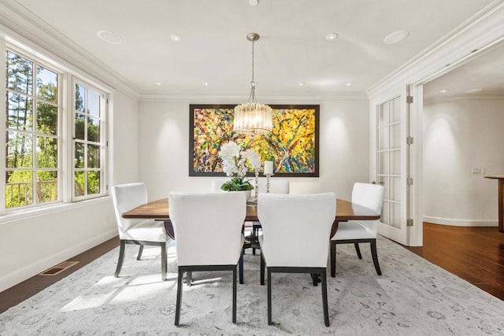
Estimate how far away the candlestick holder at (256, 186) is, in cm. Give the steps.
Endpoints: (258, 169), (251, 204)
True size ≈ 38.3 cm
Size in pixels = √((258 − 251)² + (204 − 169)²) = 36 px
Focal length ≈ 230 px
Depth = focal length × true size / size in pixels = 230 × 38.3 / 36 = 244.7 cm
